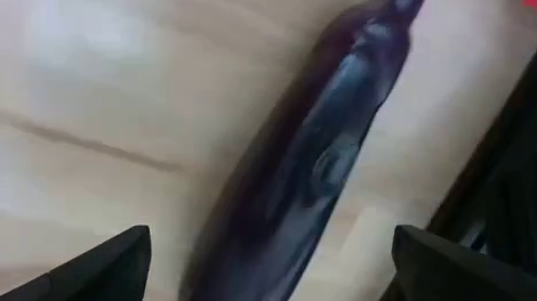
How far must you still advance to be level with the long dark purple eggplant at (266, 224) in millimetres? Roughly is fine.
Answer: 24 millimeters ahead.
What lateral correction lines the TCP up with the long dark purple eggplant at (266, 224) in millimetres? Roughly is fine.
Answer: Something like 3 millimeters to the left.
